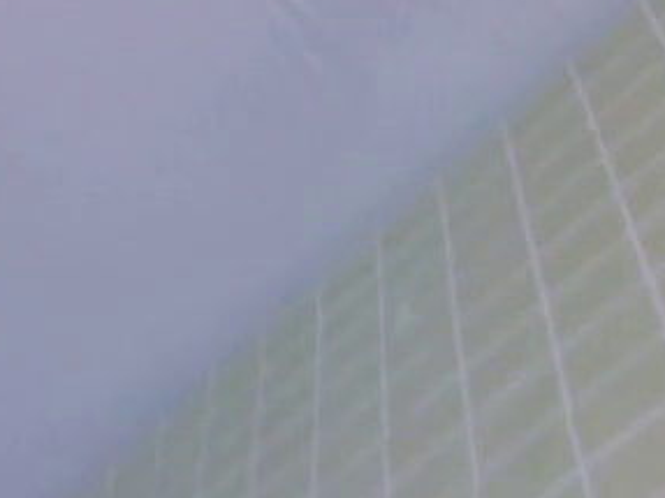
camera-to-pale wall at 15,105 distance (centimeters)	79
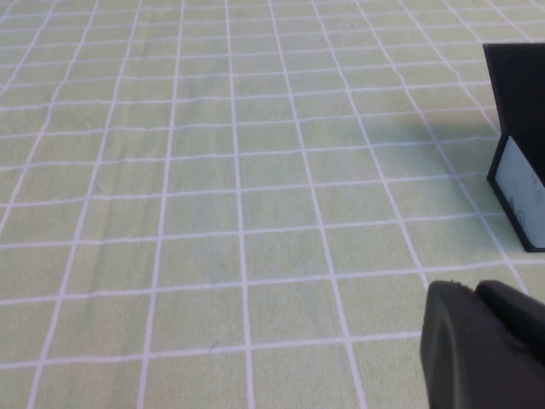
camera-to-case at 519,128 distance (centimeters)	31
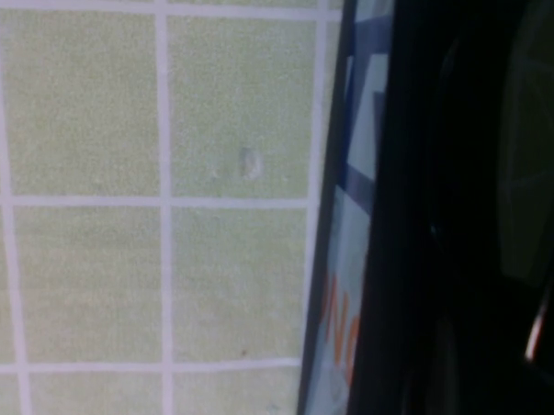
camera-to-point at 183,185 distance (centimeters)	14
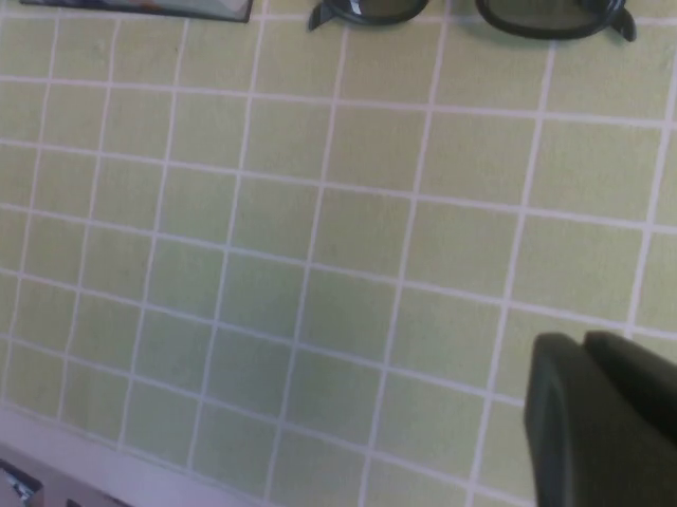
camera-to-point at 48,70 distance (centimeters)	43
